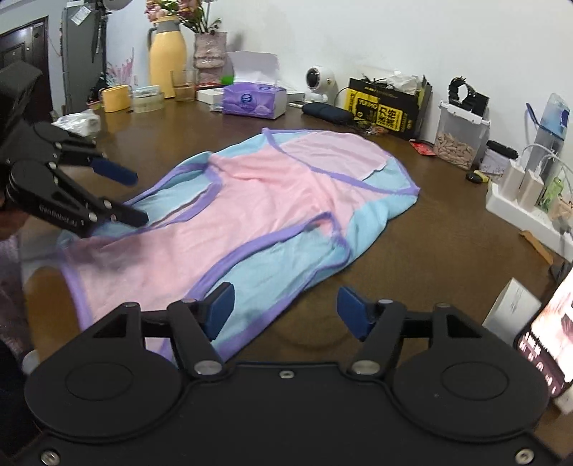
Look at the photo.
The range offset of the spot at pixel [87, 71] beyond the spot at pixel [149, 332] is 83.0 in.
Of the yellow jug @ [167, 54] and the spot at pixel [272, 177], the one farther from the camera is the yellow jug @ [167, 54].
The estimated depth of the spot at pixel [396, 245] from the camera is 10.8 in.
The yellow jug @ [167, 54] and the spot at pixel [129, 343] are 39.0 in apart.
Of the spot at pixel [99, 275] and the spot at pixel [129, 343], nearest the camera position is the spot at pixel [129, 343].
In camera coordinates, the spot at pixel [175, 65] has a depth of 30.2 in.
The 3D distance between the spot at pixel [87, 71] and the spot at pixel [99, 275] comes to 140.5 in.
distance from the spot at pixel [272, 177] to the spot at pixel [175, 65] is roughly 29.6 in
